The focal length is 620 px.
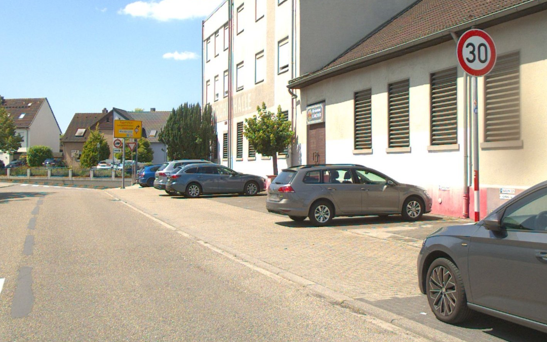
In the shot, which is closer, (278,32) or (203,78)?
(278,32)

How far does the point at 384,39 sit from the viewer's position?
24309 mm

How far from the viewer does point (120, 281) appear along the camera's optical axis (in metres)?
8.21

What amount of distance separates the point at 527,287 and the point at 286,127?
2317 cm

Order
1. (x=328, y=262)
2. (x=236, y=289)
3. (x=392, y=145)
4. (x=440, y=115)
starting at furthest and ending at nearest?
(x=392, y=145)
(x=440, y=115)
(x=328, y=262)
(x=236, y=289)

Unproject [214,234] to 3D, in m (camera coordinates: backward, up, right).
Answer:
(-13.90, -1.35, -1.32)

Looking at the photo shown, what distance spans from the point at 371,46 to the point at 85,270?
59.4 feet

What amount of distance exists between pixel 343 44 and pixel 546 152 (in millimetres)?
15635

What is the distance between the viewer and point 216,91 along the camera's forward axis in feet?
140

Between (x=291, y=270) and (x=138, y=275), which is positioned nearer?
(x=138, y=275)

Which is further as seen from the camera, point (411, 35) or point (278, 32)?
point (278, 32)

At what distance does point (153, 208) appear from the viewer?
71.2 ft

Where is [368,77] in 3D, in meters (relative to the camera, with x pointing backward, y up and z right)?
(-22.09, 3.17, 3.37)

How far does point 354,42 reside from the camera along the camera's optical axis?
29.0m

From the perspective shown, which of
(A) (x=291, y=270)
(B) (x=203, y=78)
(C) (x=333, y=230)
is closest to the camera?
(A) (x=291, y=270)

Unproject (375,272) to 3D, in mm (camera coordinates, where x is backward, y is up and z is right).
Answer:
(-9065, -1393, 1470)

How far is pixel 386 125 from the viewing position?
21007mm

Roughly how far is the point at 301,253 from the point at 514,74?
814 cm

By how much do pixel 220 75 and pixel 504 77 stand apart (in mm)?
27137

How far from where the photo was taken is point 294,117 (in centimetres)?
2879

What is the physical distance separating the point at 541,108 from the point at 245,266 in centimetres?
857

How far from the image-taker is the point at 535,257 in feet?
16.9

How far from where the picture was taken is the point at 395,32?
952 inches
